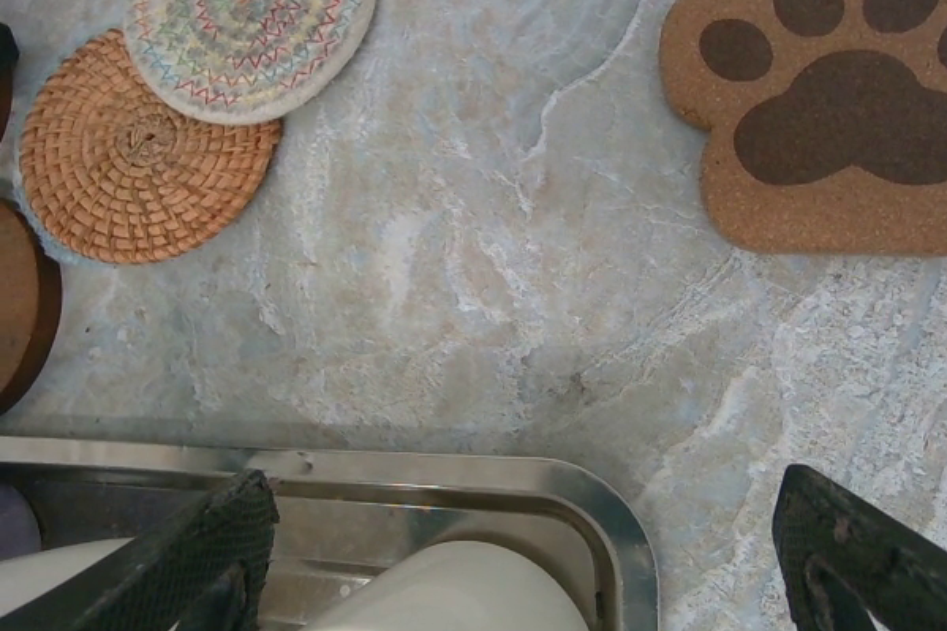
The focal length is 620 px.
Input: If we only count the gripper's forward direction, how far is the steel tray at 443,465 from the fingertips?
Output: Counting only the direction the gripper points, the steel tray at 443,465 is ahead of the jaw tips by 8.8 cm.
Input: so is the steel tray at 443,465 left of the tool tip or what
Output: yep
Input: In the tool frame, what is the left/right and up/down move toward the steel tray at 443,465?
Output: In the gripper's own frame, pointing the fingers straight at the steel tray at 443,465 calls for a shift of 2.6 cm to the left and 7.5 cm down.
